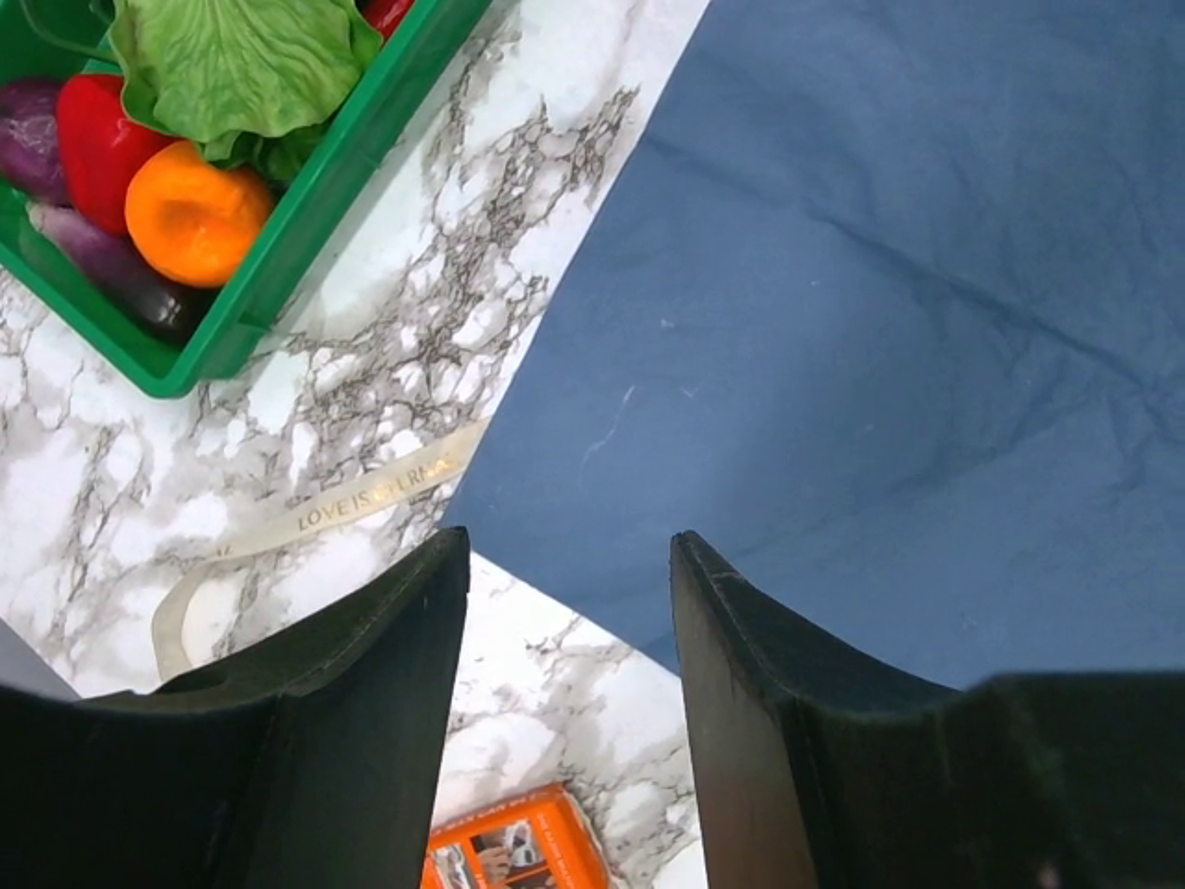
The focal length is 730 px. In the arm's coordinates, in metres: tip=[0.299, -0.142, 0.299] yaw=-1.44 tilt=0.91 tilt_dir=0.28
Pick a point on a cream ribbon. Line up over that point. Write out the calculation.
Cream ribbon: pixel (437, 462)
Spot straight below the gripper: (676, 497)
Error right in the image ~ -0.148 m
Error up in the image ~ 0.022 m
Image right, in the arm's axes = (cos(yaw), sin(yaw)) = (cos(-1.44), sin(-1.44)) = (0.130, -0.991)
Image up, in the arm's axes = (-sin(yaw), cos(yaw)) = (0.991, 0.130)
Move = error right * image right + error up * image up = -0.148 * (0.130, -0.991) + 0.022 * (0.991, 0.130) = (0.003, 0.150) m
Target = tip + move = (0.299, -0.142) + (0.003, 0.150) = (0.302, 0.008) m
Length of the move = sqrt(0.003**2 + 0.150**2) = 0.150 m
Lined up already (within 0.02 m)? 0.150 >= 0.02, so no
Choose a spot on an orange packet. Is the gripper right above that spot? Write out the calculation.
Orange packet: pixel (528, 841)
Spot straight below the gripper: (676, 497)
Error right in the image ~ -0.085 m
Error up in the image ~ -0.202 m
Image right, in the arm's axes = (cos(yaw), sin(yaw)) = (cos(-1.44), sin(-1.44)) = (0.130, -0.991)
Image up, in the arm's axes = (-sin(yaw), cos(yaw)) = (0.991, 0.130)
Move = error right * image right + error up * image up = -0.085 * (0.130, -0.991) + (-0.202) * (0.991, 0.130) = (-0.211, 0.058) m
Target = tip + move = (0.299, -0.142) + (-0.211, 0.058) = (0.088, -0.084) m
Length of the move = sqrt((-0.211)**2 + 0.058**2) = 0.219 m
Lined up (within 0.02 m)? 0.219 >= 0.02, so no
